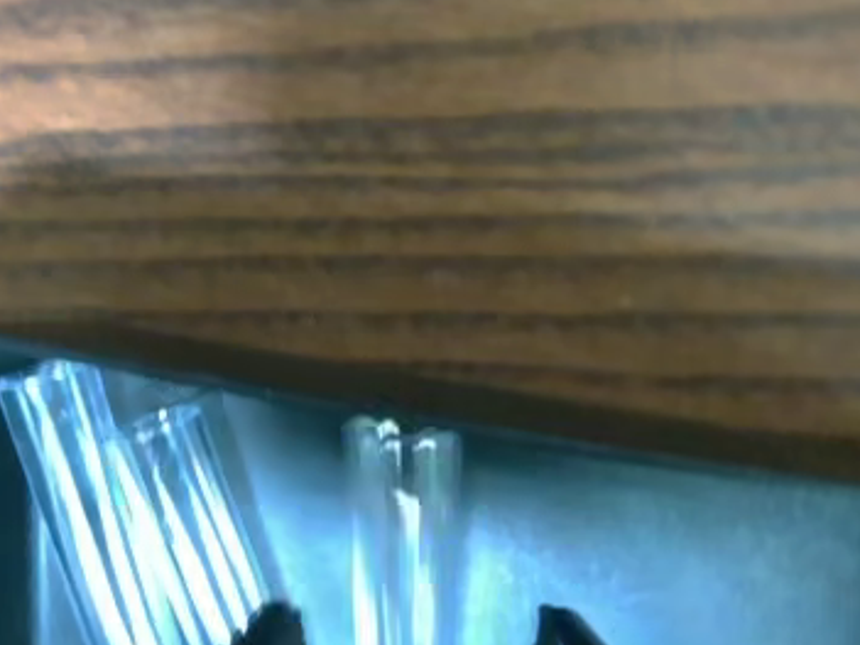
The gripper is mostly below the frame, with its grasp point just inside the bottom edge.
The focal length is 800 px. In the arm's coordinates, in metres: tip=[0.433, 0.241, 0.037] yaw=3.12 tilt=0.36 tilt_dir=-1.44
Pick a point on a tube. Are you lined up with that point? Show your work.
Tube: pixel (400, 486)
Where the gripper would land: (456, 502)
Gap right in the picture ≈ -0.010 m
Gap up in the picture ≈ 0.004 m
Picture right, in the arm's axes = (cos(yaw), sin(yaw)) = (cos(3.12), sin(3.12)) = (-1.000, 0.022)
Picture up, in the arm's axes = (-sin(yaw), cos(yaw)) = (-0.022, -1.000)
Move = gap right × picture right + gap up × picture up = -0.010 × (-1.000, 0.022) + 0.004 × (-0.022, -1.000) = (0.010, -0.004) m
Goal = tip + move = (0.433, 0.241) + (0.010, -0.004) = (0.443, 0.237) m
Length of the move = √(0.010² + (-0.004)²) = 0.011 m
Lined up (within 0.02 m)? 0.011 < 0.02, so yes
